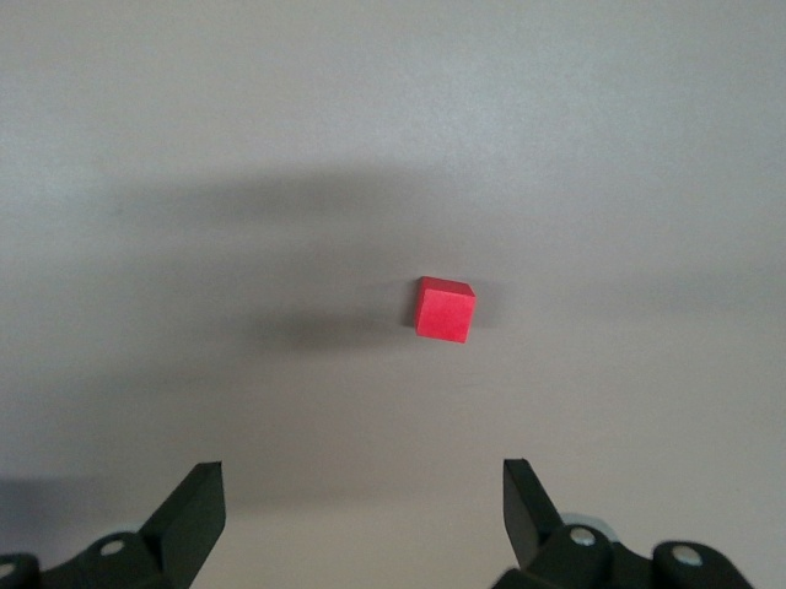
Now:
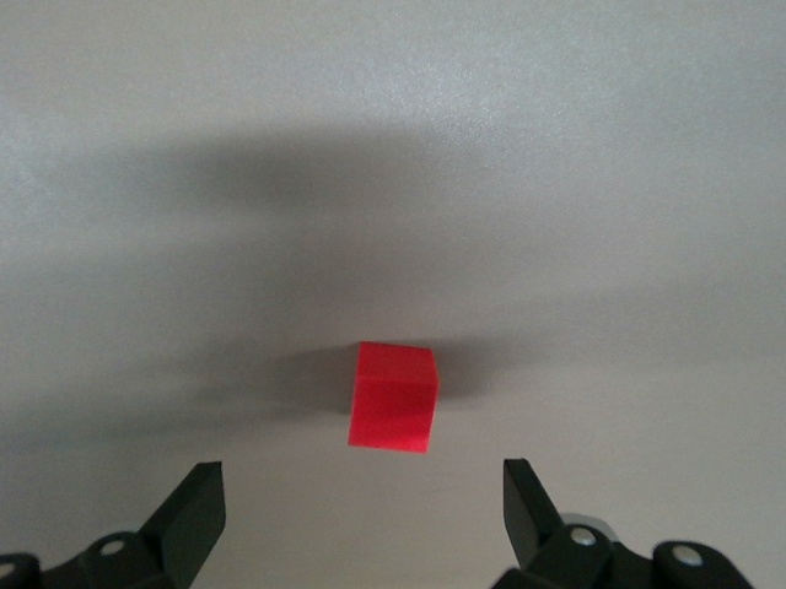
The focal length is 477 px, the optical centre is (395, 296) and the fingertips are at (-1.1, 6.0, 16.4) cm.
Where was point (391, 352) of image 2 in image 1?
[442, 282]
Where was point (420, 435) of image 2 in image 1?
[462, 330]
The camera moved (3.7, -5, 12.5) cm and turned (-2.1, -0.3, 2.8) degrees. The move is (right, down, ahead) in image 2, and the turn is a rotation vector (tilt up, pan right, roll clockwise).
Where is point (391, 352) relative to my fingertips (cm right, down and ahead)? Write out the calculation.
In image 1: (442, 282)
Lens distortion: small
With the camera's turn undone = (442, 282) rotated by (2.1, 0.3, -2.8) degrees = (443, 262)
Parallax in y = 262 - 352 = -90 px
Pixels from centre = 262 - 296 = -34 px
Depth = (focal length · move down - pixels from centre · move ahead) / parallax = (477 · (-5) - (-34) · 12.5) / (-90) = (-2385 - (-425)) / (-90) = -1960 / (-90) = 21.8 cm
Right of the camera = (x - centre x) · depth / focal length = (391 - 395) · 21.8 / 477 = -0.2 cm
Down from the camera = (y - centre y) · depth / focal length = (352 - 296) · 21.8 / 477 = 2.6 cm
From the fingertips = (right, down, depth) - fingertips = (-0.2, 2.6, 21.8) - (-1.1, 6.0, 16.4) = (0.9, -3.4, 5.4) cm
Is that point where the fingertips would close? no
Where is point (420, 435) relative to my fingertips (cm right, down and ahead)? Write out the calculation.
In image 1: (462, 330)
Lens distortion: small
With the camera's turn undone = (462, 330) rotated by (2.1, 0.3, -2.8) degrees = (466, 309)
Parallax in y = 309 - 435 = -126 px
Pixels from centre = 309 - 296 = 13 px
Depth = (focal length · move down - pixels from centre · move ahead) / parallax = (477 · (-5) - 13 · 12.5) / (-126) = (-2385 - 162.5) / (-126) = -2547.5 / (-126) = 20.2 cm
Right of the camera = (x - centre x) · depth / focal length = (420 - 395) · 20.2 / 477 = 1.1 cm
Down from the camera = (y - centre y) · depth / focal length = (435 - 296) · 20.2 / 477 = 5.9 cm
From the fingertips = (right, down, depth) - fingertips = (1.1, 5.9, 20.2) - (-1.1, 6.0, 16.4) = (2.2, -0.1, 3.8) cm
Is that point where the fingertips would close? no
